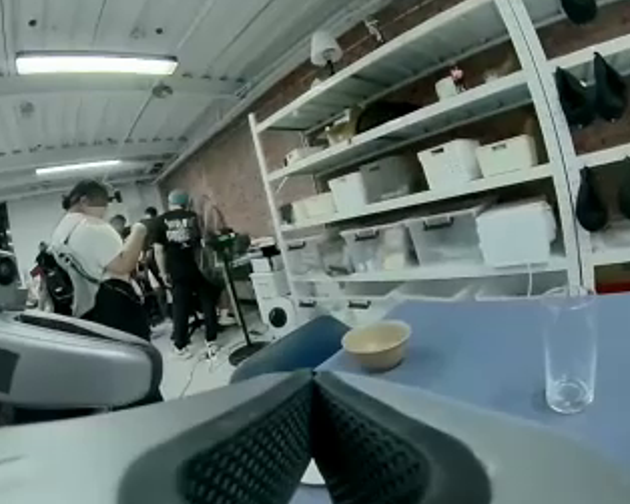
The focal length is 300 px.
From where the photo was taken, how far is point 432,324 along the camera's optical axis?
58.7 cm

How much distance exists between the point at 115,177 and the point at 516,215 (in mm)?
5587

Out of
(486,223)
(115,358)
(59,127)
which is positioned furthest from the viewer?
(59,127)

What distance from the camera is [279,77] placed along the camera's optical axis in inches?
106.22

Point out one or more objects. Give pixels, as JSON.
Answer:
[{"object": "person", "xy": [105, 254]}, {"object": "tan bowl", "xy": [374, 348]}, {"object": "clear glass", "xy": [566, 348]}]

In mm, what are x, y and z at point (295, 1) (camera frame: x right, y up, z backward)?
(-157, 2063, -2014)

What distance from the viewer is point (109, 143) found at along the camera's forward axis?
3.79 m

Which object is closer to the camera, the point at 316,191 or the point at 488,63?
the point at 488,63

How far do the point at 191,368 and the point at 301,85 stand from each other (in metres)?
2.77

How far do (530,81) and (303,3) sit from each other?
2016 millimetres

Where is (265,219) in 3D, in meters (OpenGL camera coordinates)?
(-0.570, 0.369, -3.448)

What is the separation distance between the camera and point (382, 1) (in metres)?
1.75

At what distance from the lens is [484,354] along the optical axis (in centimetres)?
43.2

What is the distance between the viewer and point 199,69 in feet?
8.85

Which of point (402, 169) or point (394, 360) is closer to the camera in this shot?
point (394, 360)

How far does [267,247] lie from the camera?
3.02 m

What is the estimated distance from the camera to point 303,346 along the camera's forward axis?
0.62 metres

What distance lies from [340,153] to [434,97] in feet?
2.60
